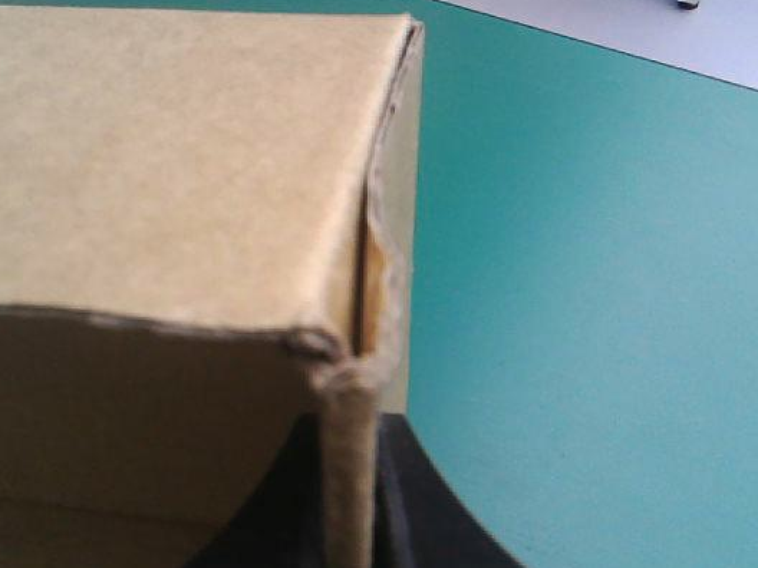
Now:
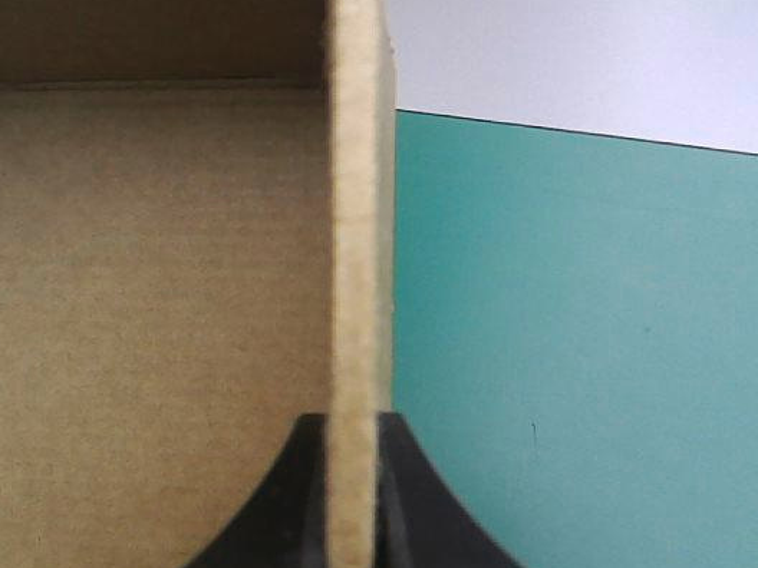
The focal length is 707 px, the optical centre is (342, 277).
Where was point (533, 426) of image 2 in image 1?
out of view
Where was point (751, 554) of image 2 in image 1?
out of view
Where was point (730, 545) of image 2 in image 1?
out of view
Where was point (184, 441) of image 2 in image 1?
out of view
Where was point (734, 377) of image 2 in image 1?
out of view
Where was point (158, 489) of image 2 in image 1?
out of view
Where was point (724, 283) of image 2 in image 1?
out of view
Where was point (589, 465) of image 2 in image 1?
out of view
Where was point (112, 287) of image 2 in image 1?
out of view
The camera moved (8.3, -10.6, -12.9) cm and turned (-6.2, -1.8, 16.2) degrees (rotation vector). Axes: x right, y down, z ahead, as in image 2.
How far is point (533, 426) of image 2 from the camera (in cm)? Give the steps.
In image 1: out of view, so can't triangulate
Estimated depth ≈ 40.6 cm
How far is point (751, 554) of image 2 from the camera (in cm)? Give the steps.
In image 1: out of view, so can't triangulate
Estimated depth ≈ 34.8 cm
